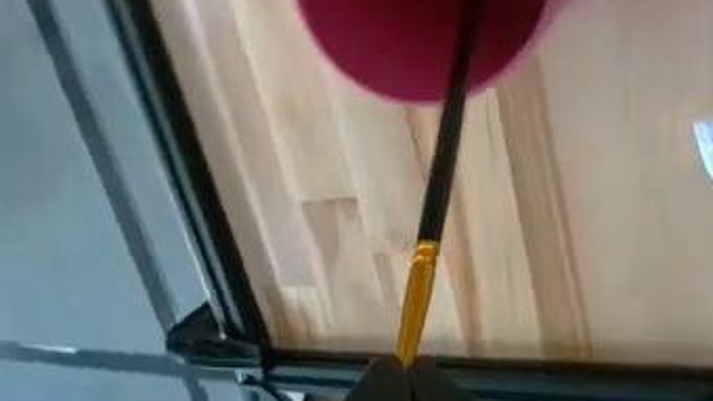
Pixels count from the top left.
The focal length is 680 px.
Of pixel (487, 343) and pixel (661, 234), which is a longer way from the camera? Pixel (487, 343)
How far does pixel (454, 301) sit from pixel (661, 234)? 4.4 inches
From where this photo was taken, how far away is pixel (454, 301)? 14.6 inches
